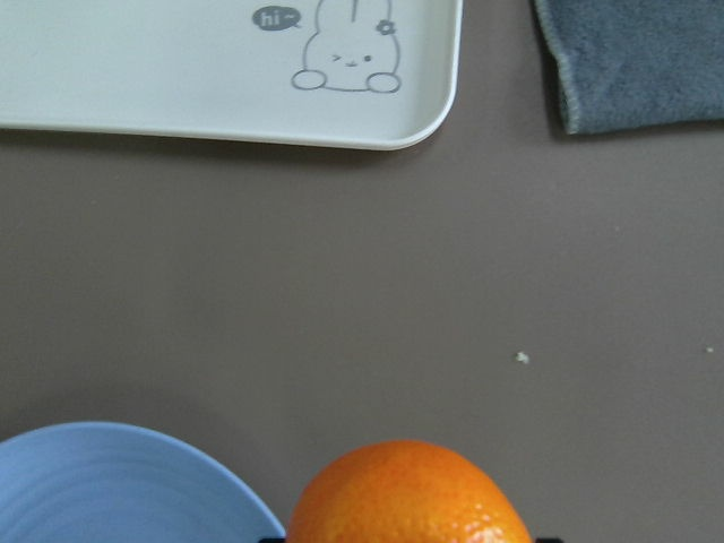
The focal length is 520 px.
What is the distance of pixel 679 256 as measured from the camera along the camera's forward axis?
0.822 ft

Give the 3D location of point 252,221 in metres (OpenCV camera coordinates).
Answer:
(-0.059, -0.026, 0.279)

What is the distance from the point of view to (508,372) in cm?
25.0

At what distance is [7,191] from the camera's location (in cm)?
30.1

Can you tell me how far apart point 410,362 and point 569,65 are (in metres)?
0.167

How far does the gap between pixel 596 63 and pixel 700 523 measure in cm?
21.8

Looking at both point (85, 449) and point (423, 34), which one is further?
point (423, 34)

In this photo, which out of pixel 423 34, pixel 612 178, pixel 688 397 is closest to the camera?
pixel 688 397

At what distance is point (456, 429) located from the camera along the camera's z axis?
248 mm

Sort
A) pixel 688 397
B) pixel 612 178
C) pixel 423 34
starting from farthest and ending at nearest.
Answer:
pixel 423 34
pixel 612 178
pixel 688 397

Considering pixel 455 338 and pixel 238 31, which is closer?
pixel 455 338

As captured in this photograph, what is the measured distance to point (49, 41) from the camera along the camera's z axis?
1.039 feet

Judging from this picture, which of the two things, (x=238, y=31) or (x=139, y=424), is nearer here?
(x=139, y=424)

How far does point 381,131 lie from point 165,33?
14.4 centimetres

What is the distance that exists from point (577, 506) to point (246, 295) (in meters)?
0.187

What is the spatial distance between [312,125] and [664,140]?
0.179 metres

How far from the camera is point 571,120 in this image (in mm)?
256

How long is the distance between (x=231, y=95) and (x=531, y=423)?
232 millimetres

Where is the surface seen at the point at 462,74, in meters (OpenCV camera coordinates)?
(0.053, -0.105, 0.280)

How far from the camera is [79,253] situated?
0.288 metres

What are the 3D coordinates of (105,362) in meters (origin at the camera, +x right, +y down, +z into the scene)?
(-0.135, 0.049, 0.275)

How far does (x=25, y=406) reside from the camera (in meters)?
0.276

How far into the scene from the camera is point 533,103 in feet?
0.893
